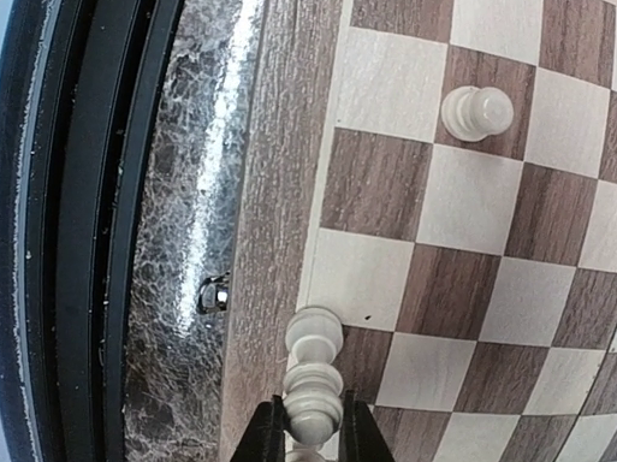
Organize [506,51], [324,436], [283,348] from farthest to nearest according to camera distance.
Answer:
1. [283,348]
2. [506,51]
3. [324,436]

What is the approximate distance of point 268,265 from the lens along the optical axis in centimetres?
12.8

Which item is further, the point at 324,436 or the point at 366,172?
the point at 366,172

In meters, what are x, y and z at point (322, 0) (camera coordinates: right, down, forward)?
(0.004, -0.068, 0.108)

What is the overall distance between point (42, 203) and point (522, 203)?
0.615 ft

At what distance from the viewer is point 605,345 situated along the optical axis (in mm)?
126

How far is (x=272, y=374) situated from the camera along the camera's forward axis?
137mm

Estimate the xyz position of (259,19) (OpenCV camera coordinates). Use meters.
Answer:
(-0.018, -0.075, 0.133)

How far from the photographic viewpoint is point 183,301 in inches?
6.32

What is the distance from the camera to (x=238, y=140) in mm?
144

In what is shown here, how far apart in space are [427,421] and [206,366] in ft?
0.305

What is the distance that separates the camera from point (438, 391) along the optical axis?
13.4 cm

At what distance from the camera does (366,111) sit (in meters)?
0.115

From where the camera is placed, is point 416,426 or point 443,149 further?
point 416,426

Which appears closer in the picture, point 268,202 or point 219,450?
point 268,202

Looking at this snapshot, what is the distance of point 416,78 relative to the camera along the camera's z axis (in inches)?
4.39

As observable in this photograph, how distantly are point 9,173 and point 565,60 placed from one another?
22.3 centimetres

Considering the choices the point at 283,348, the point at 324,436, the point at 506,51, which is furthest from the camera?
the point at 283,348

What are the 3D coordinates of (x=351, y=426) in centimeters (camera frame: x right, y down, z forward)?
(0.9, 4.0, 7.8)

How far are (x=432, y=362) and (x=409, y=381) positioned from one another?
0.011m

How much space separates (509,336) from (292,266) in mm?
78

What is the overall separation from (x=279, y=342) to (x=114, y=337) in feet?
0.280

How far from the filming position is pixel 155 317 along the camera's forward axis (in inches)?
6.43
